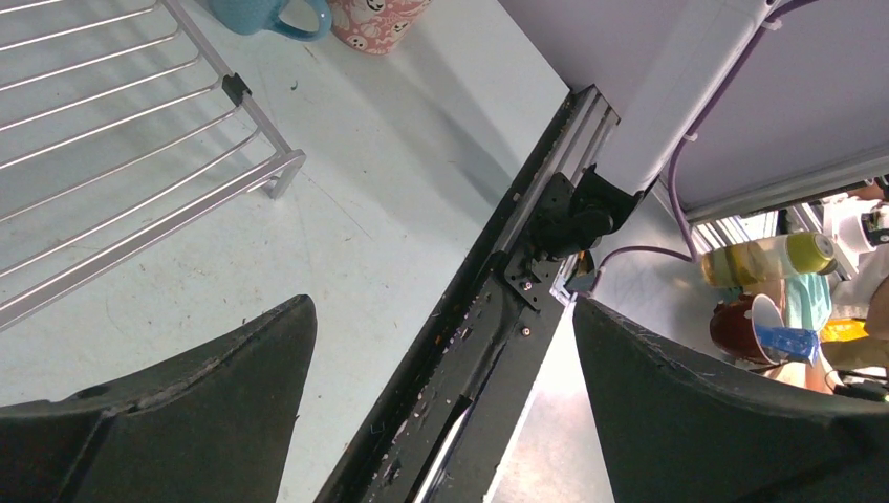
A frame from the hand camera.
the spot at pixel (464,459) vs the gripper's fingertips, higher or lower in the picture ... lower
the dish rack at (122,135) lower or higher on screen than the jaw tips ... higher
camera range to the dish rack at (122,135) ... 0.351m
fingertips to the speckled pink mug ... 0.407m
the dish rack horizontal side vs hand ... left
